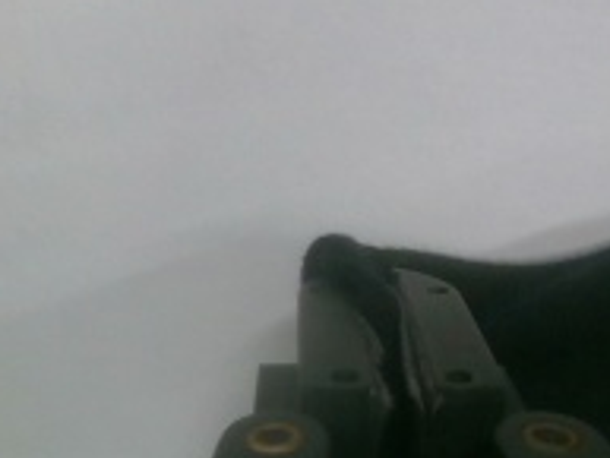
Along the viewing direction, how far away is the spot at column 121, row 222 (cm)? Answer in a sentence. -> Along the camera's viewing axis, the spot at column 121, row 222 is 12.8 cm out.
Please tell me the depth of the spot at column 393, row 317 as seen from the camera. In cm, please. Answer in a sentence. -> Judging by eye, the spot at column 393, row 317 is 10.1 cm from the camera.
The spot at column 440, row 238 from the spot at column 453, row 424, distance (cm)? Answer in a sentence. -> The segment joining the spot at column 440, row 238 and the spot at column 453, row 424 has a length of 6.6 cm.
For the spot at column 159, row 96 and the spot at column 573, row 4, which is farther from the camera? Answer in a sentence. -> Checking the spot at column 159, row 96 against the spot at column 573, row 4, the farther from the camera turns out to be the spot at column 573, row 4.
